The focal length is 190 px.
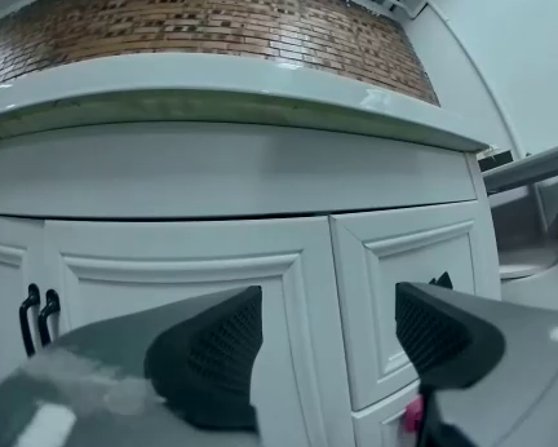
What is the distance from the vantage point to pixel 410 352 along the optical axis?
0.070 meters

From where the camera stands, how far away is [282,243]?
0.173m

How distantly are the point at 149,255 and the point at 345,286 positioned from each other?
0.171m

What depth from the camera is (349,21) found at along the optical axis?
2.673 ft

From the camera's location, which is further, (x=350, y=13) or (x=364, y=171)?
(x=350, y=13)

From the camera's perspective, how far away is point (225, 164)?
172 mm

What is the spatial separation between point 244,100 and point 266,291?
0.164 m

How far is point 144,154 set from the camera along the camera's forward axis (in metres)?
0.161

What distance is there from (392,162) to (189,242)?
23.1 centimetres

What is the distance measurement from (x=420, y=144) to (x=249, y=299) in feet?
0.942

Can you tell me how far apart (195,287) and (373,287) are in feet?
0.535

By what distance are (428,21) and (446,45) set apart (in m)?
0.330

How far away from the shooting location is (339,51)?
2.539 ft

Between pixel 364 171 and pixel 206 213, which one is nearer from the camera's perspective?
pixel 206 213

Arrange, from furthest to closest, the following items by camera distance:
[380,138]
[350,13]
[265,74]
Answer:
[350,13] → [380,138] → [265,74]

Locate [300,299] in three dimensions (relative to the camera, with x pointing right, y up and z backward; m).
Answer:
(0.017, -0.067, -0.171)

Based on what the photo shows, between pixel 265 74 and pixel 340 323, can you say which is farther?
pixel 340 323

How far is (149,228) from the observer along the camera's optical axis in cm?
15.8

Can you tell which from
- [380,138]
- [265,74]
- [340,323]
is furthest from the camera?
[380,138]

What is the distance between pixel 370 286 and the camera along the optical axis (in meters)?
0.180

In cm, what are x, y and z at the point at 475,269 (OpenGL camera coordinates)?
(29.7, -9.0, -21.2)

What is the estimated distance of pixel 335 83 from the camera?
0.154m

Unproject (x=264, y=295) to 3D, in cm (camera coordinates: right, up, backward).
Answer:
(-1.4, -6.2, -17.1)
